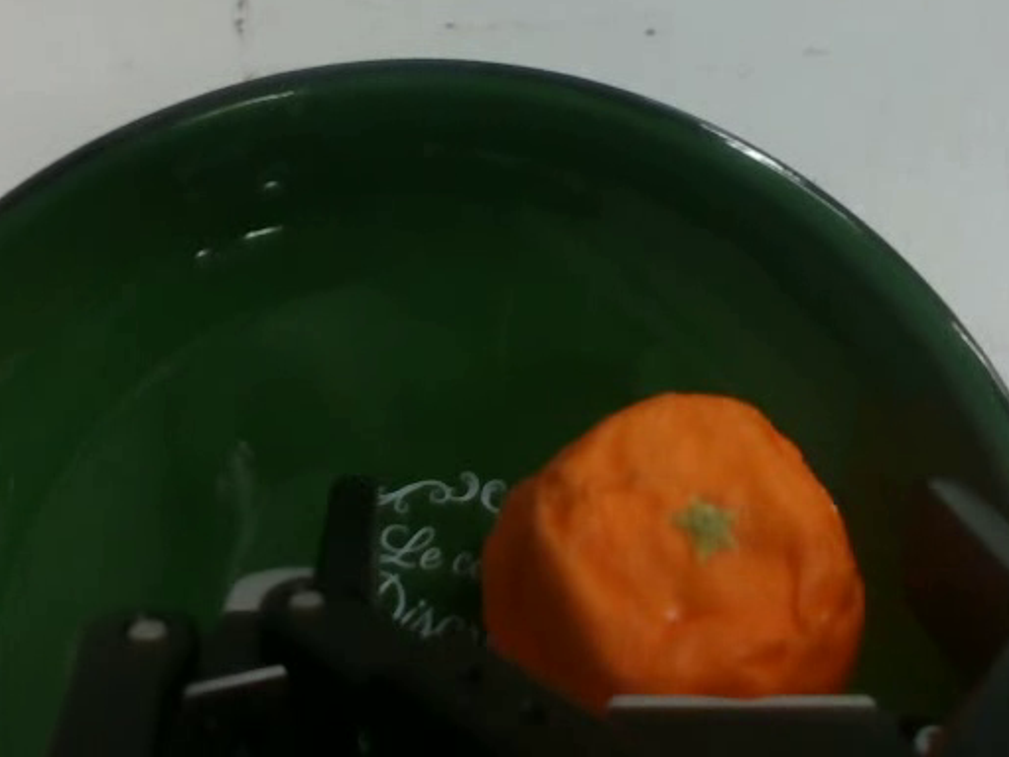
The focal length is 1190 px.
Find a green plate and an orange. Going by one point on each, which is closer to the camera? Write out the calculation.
Green plate: pixel (416, 247), depth ≈ 25.4 cm
Orange: pixel (678, 574), depth ≈ 18.4 cm
Comparison: 18.4 < 25.4
Closer: orange
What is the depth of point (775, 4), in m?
0.29
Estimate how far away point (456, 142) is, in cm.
24.5
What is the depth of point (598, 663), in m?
0.18
